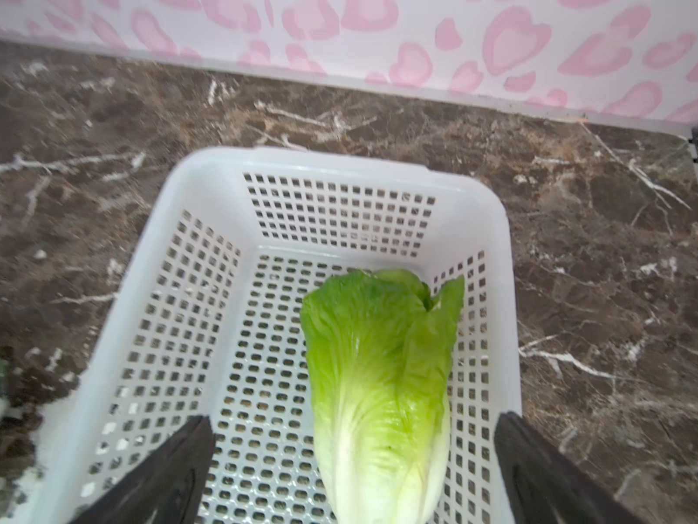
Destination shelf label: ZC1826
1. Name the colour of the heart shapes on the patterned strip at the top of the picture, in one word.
Pink
2. I'm wondering how far the cabbage seen at x=379, y=385 is from the surface at x=262, y=308. Answer in centimetres.
15.9 centimeters
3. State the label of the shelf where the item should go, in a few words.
Shelf ZC1826
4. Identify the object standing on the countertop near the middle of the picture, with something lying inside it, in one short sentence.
It is a plastic basket with many small holes.
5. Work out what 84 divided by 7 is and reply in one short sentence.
84 divided by 7 is 12.
6. What's the distance from my viewpoint to the surface at x=299, y=497, in centimetres?
25.1 centimeters
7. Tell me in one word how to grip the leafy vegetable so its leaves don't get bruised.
Gently
